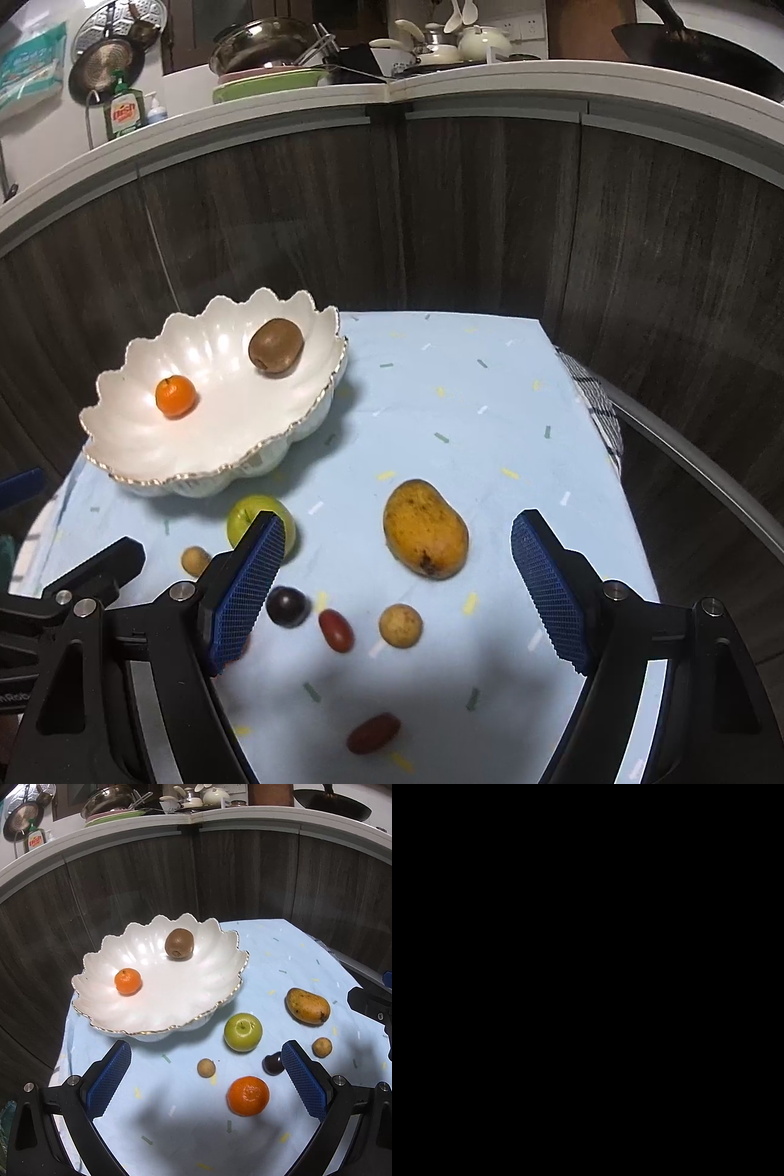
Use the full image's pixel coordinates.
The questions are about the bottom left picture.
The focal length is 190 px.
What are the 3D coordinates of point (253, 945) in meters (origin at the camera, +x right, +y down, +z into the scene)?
(0.125, -0.078, 0.390)

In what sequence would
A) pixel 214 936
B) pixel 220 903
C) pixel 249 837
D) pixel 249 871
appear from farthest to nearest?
pixel 220 903
pixel 249 871
pixel 249 837
pixel 214 936

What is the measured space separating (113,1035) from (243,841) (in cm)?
58.3

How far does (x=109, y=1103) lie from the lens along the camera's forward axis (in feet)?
0.579

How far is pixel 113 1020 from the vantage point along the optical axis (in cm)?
25.3

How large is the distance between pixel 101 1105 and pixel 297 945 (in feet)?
1.439

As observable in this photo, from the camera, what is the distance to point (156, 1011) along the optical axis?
0.275 meters

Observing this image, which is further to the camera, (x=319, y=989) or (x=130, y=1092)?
(x=319, y=989)

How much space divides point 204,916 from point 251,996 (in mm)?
542

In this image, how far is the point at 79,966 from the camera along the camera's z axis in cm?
46.3

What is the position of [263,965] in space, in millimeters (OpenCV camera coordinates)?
(128, -29, 339)

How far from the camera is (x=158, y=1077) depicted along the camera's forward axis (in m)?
0.205

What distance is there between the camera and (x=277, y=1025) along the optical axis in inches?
9.52

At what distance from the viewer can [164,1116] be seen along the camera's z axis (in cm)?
16.7

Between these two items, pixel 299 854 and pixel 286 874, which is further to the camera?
pixel 286 874

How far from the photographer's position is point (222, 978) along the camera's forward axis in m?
0.300

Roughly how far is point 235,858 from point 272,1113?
629 mm
